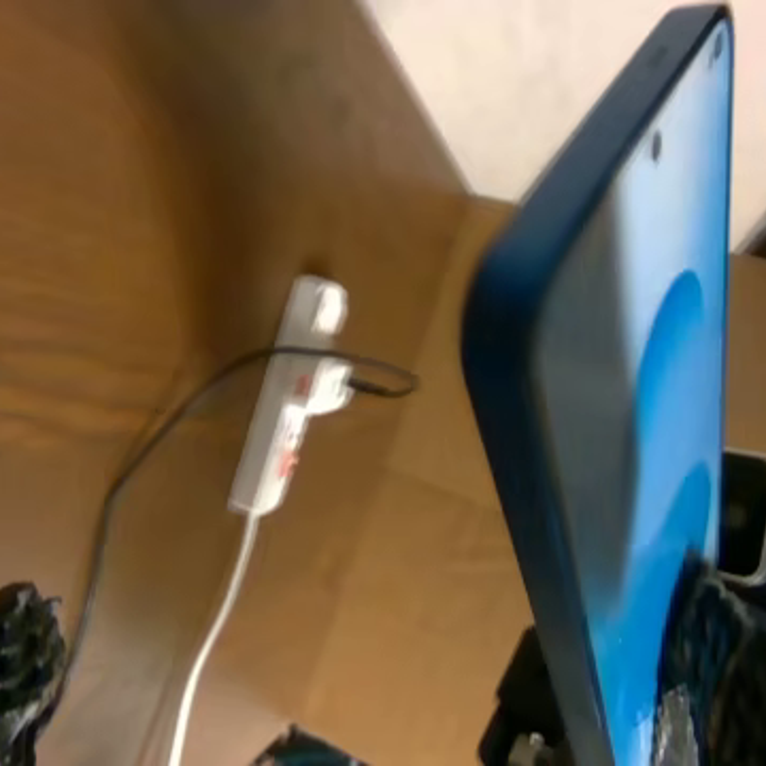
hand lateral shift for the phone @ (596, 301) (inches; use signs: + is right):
1
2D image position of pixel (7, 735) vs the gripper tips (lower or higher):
lower
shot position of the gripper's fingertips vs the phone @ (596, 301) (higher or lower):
lower
